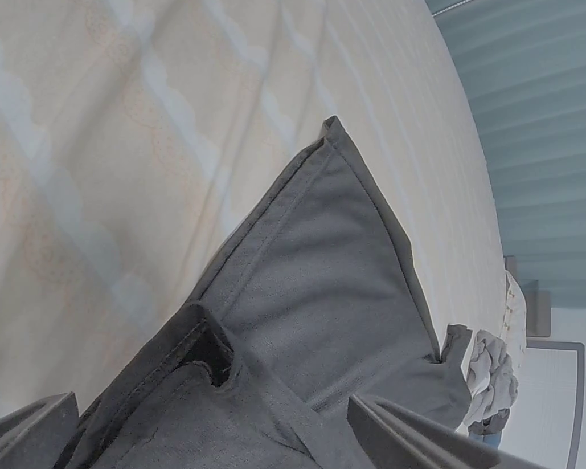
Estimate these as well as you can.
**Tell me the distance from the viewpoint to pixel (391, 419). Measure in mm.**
The depth is 76 mm.

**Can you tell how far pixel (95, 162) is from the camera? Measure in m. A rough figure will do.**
Close to 0.11 m.

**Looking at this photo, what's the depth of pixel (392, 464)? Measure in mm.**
The camera is 68 mm from pixel (392, 464).

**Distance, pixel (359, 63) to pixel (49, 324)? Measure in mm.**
About 371 mm, straight-line.

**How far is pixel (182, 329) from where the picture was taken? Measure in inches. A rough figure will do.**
I'd estimate 5 in.

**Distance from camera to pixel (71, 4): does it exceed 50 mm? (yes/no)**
yes

